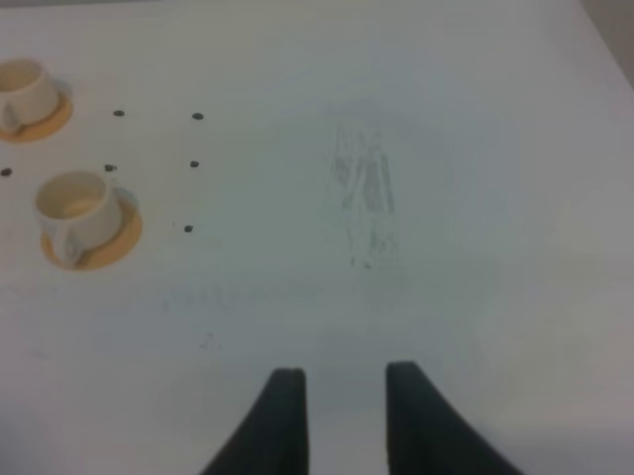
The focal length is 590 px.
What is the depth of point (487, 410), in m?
0.365
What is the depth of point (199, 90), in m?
0.574
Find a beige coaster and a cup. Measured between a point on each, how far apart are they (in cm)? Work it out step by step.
Beige coaster: at (102, 256), depth ≈ 44.3 cm
Cup: at (77, 208), depth ≈ 46.0 cm
Gap across the image ≈ 4.4 cm
Depth gap = 46.0 - 44.3 = 1.7 cm
Total distance = √(gap across the image² + depth gap²) = √(4.4² + 1.7²) = 4.7 cm
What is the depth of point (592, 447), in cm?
10.4
